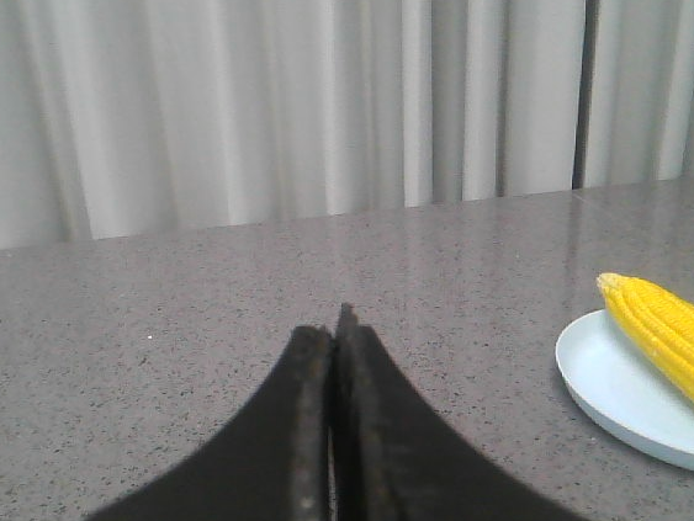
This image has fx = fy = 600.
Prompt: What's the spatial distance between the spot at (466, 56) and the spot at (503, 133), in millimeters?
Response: About 126mm, straight-line.

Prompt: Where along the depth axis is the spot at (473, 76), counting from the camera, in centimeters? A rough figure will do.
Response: 79cm, roughly.

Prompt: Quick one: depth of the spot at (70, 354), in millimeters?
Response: 516mm or so.

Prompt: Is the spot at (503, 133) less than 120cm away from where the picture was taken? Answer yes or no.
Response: yes

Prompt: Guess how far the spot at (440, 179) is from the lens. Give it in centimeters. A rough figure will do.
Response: 85cm.

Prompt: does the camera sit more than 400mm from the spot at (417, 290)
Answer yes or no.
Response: yes

